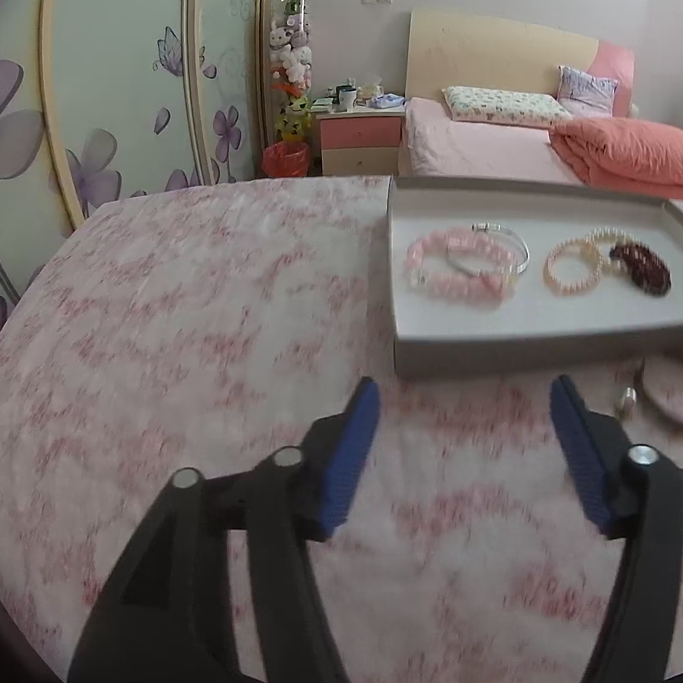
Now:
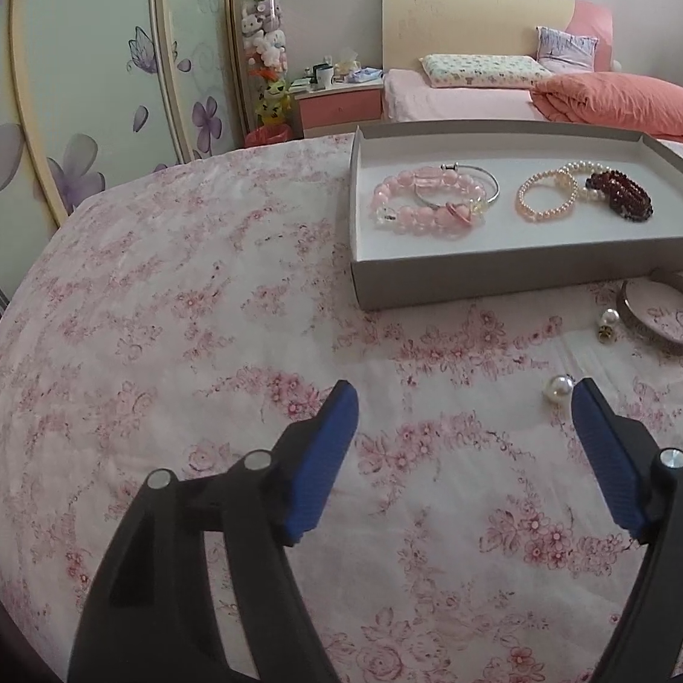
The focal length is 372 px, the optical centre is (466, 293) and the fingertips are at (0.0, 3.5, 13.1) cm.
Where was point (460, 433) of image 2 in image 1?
[489, 503]
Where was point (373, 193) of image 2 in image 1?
[407, 252]
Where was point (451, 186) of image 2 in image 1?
[482, 251]
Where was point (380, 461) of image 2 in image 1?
[416, 527]
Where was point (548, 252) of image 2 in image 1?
[574, 332]
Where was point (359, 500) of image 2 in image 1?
[396, 561]
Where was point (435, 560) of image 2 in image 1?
[463, 614]
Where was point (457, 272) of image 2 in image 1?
[493, 353]
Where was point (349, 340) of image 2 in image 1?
[385, 407]
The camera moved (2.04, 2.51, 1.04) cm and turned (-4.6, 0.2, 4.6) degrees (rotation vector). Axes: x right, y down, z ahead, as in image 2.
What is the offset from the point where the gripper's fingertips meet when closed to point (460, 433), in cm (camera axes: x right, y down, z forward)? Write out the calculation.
In image 1: (489, 503)
Lens distortion: too large to triangulate
Estimated depth ≈ 15.2 cm
Right of the camera ≈ -0.2 cm
Down from the camera ≈ 6.0 cm
Offset = (right, down, depth) − fingertips = (-0.2, 6.0, 15.2) − (0.0, 3.5, 13.1) = (-0.2, 2.5, 2.1) cm
Between the fingers? no
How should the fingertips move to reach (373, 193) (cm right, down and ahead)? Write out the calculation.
In image 1: (407, 252)
Lens distortion: too large to triangulate
Estimated depth ≈ 28.1 cm
Right of the camera ≈ -7.3 cm
Down from the camera ≈ -8.0 cm
Offset = (right, down, depth) − fingertips = (-7.3, -8.0, 28.1) − (0.0, 3.5, 13.1) = (-7.3, -11.5, 15.0) cm
Between the fingers? no
